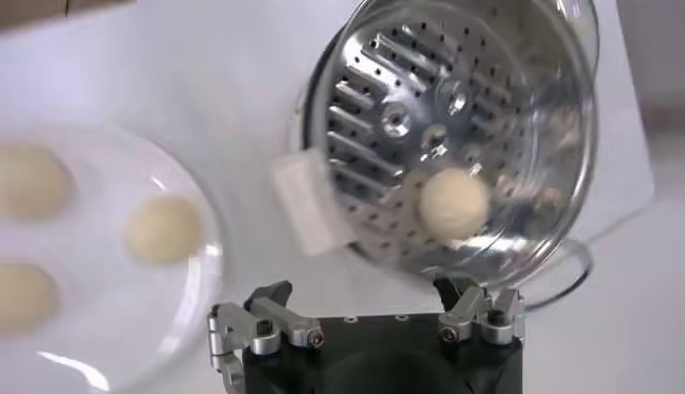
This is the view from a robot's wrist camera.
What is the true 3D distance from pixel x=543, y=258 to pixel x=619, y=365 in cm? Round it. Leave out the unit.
52
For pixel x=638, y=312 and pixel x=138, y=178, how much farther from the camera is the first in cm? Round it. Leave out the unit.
22
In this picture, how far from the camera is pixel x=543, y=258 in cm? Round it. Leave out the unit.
36
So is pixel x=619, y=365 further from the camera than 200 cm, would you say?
Nope
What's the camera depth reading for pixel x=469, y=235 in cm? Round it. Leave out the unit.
38
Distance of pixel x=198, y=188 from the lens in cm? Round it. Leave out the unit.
43
